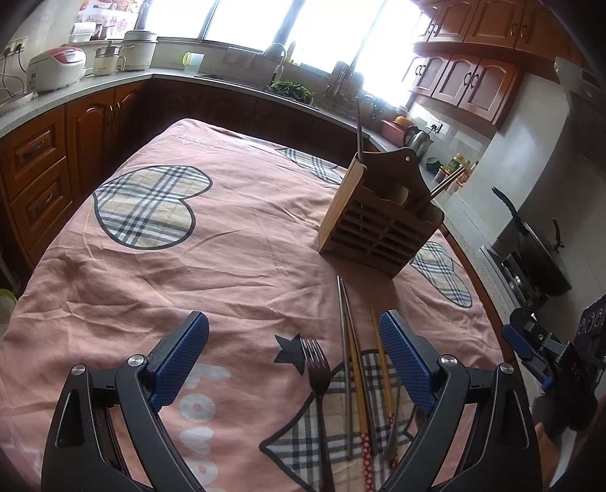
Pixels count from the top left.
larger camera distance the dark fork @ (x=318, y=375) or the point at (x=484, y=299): The point at (x=484, y=299)
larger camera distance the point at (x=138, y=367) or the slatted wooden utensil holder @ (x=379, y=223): The slatted wooden utensil holder @ (x=379, y=223)
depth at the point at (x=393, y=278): 37 centimetres
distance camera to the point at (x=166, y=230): 25 centimetres
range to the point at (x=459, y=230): 60 centimetres
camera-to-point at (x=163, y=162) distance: 35 centimetres
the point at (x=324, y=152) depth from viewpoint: 137 centimetres
